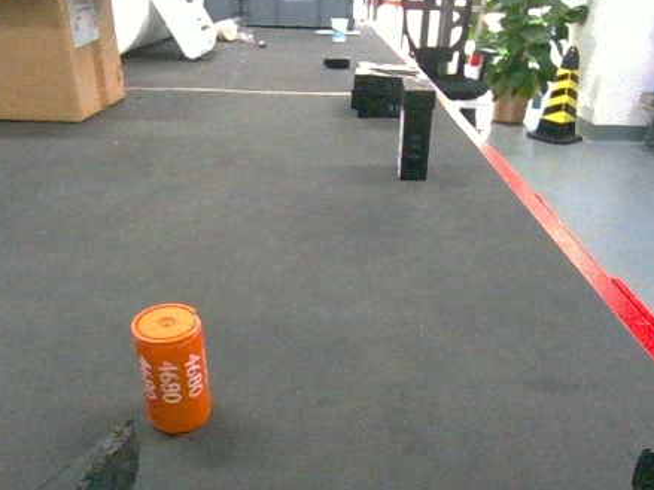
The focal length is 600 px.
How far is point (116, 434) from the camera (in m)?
0.101
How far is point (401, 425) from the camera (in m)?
0.432
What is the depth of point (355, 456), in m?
0.406
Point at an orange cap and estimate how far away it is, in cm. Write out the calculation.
Pixel: (172, 367)
Endpoints: (162, 305), (186, 432)
Span in pixels = sqrt((186 - 162)^2 + (432 - 305)^2) = 129 px
Actual span: about 9.0 cm
Depth = focal length * actual span / span in pixels = 600 * 9.0 / 129 = 41.9 cm
